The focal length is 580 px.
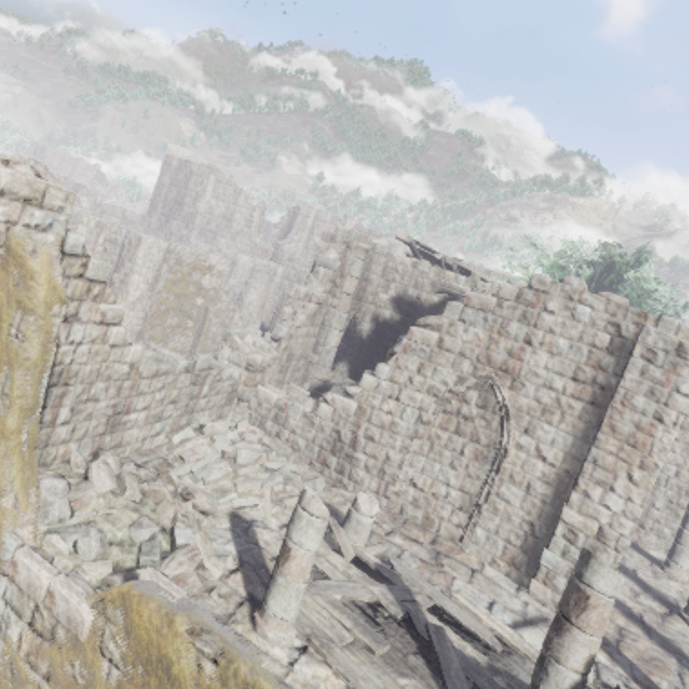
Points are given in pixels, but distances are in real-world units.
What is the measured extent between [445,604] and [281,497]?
405cm

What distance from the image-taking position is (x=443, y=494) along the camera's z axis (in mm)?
15842

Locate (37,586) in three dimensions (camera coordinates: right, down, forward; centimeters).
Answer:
(-405, 313, 759)

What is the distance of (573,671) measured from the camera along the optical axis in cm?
822

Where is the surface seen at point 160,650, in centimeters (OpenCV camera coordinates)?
(-213, 341, 688)

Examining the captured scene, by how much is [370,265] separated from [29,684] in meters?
18.6

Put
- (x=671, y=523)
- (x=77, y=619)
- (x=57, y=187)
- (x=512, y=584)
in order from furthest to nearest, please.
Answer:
(x=671, y=523)
(x=512, y=584)
(x=57, y=187)
(x=77, y=619)

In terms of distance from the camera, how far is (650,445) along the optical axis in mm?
13945

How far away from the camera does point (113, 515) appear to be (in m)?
9.96

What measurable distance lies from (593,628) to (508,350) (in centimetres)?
781

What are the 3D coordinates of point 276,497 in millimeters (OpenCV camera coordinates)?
(-1671, 3460, 13982)

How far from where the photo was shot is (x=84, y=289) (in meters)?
9.91

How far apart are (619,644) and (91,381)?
489 inches

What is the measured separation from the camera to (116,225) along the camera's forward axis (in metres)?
25.2

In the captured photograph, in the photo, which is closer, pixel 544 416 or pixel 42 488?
pixel 42 488

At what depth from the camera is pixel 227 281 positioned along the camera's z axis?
100ft

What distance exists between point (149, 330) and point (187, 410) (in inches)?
506

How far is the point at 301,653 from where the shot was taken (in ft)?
31.4

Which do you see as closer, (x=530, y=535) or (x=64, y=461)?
(x=64, y=461)

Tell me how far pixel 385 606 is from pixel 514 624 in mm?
3278

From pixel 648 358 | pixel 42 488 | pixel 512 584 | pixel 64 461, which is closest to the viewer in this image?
pixel 42 488

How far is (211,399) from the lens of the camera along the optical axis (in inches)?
630

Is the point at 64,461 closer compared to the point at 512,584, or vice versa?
the point at 64,461
